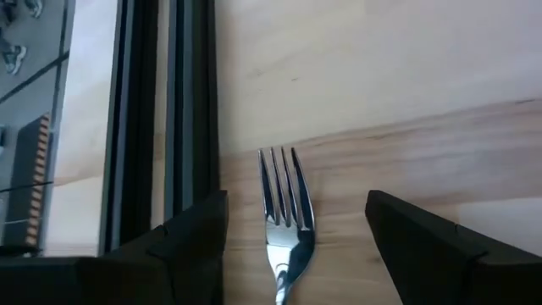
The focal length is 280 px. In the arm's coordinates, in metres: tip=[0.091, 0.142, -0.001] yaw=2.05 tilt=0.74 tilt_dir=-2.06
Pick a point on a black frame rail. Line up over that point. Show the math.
Black frame rail: pixel (170, 127)
Spot straight below the gripper: (309, 204)
Error right in the picture ≈ -0.072 m
Error up in the picture ≈ 0.042 m
Picture right, in the arm's axes = (cos(yaw), sin(yaw)) = (cos(2.05), sin(2.05)) = (-0.461, 0.887)
Picture up, in the arm's axes = (-sin(yaw), cos(yaw)) = (-0.887, -0.461)
Move = error right × picture right + error up × picture up = -0.072 × (-0.461, 0.887) + 0.042 × (-0.887, -0.461) = (-0.004, -0.083) m
Target = tip + move = (0.091, 0.142) + (-0.004, -0.083) = (0.087, 0.059) m
Distance to move = √((-0.004)² + (-0.083)²) = 0.083 m
Lined up before the move (within 0.02 m)? 0.083 ≥ 0.02, so no
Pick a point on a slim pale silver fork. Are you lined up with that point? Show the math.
Slim pale silver fork: pixel (284, 224)
Spot straight below the gripper: (309, 204)
Error right in the picture ≈ -0.012 m
Error up in the picture ≈ -0.008 m
Picture right, in the arm's axes = (cos(yaw), sin(yaw)) = (cos(2.05), sin(2.05)) = (-0.461, 0.887)
Picture up, in the arm's axes = (-sin(yaw), cos(yaw)) = (-0.887, -0.461)
Move = error right × picture right + error up × picture up = -0.012 × (-0.461, 0.887) + (-0.008) × (-0.887, -0.461) = (0.013, -0.007) m
Target = tip + move = (0.091, 0.142) + (0.013, -0.007) = (0.104, 0.135) m
Distance to move = √(0.013² + (-0.007)²) = 0.015 m
Lined up (within 0.02 m)? 0.015 < 0.02, so yes
